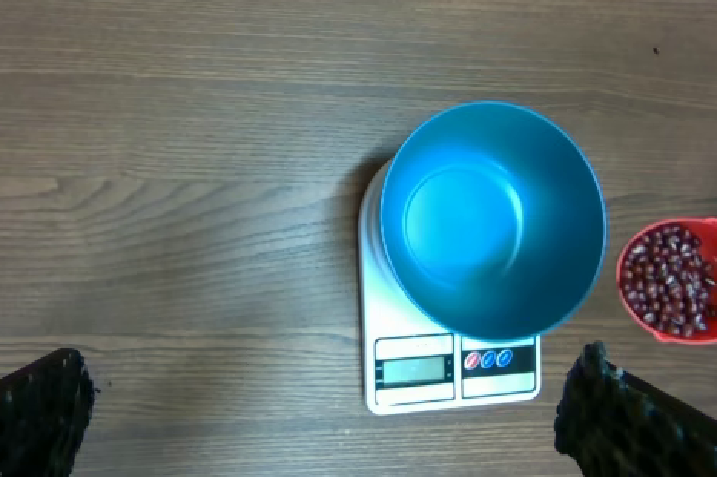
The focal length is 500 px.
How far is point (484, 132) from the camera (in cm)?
37.9
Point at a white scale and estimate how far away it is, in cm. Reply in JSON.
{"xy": [433, 370], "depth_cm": 40.6}
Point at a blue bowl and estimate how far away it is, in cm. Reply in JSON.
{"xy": [492, 200], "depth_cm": 41.3}
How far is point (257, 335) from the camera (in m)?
0.403
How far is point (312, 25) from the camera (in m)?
0.447
